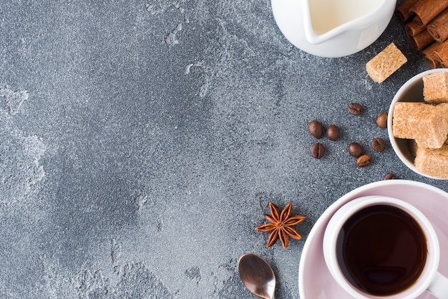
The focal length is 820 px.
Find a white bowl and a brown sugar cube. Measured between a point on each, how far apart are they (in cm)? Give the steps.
White bowl: pixel (408, 95), depth ≈ 49.9 cm
Brown sugar cube: pixel (385, 63), depth ≈ 51.0 cm
Offset in the image plane ≈ 2.4 cm
Depth offset = 51.0 - 49.9 = 1.1 cm
Total distance = sqrt(offset in the image plane^2 + depth offset^2) = sqrt(2.4^2 + 1.1^2) = 2.6 cm
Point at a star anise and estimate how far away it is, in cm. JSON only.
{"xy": [280, 225], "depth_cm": 51.6}
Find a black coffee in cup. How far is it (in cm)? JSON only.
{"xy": [381, 250], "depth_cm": 48.6}
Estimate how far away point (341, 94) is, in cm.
52.4
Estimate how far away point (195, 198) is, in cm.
52.9
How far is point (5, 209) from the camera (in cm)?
53.8
